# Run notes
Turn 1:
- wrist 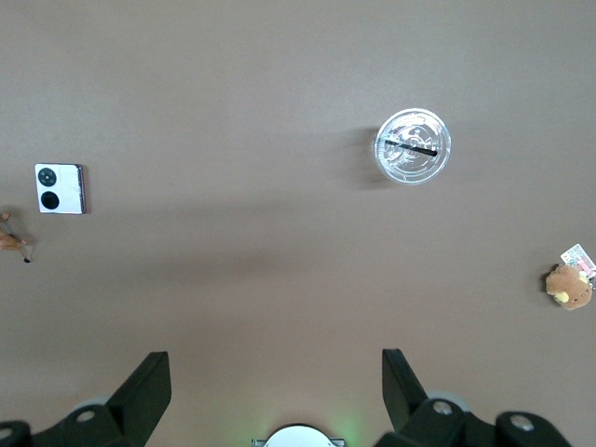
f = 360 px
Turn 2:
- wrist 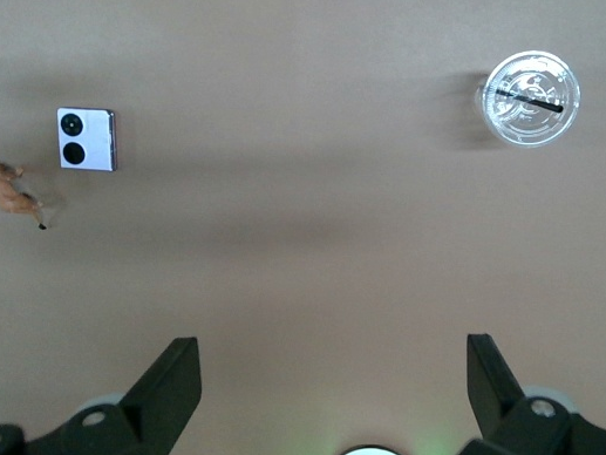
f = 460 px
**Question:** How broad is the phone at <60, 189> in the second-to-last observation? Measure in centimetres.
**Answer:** about 8.0 centimeters

